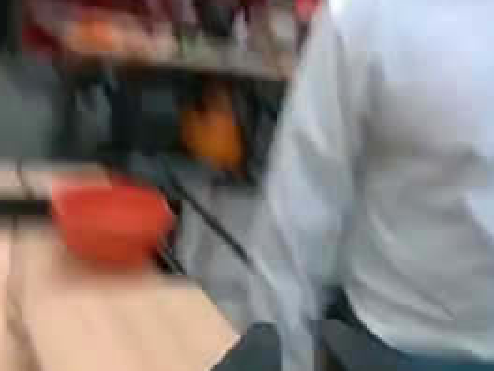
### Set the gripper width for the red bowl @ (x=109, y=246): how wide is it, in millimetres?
135 mm

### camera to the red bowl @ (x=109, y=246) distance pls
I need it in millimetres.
718 mm

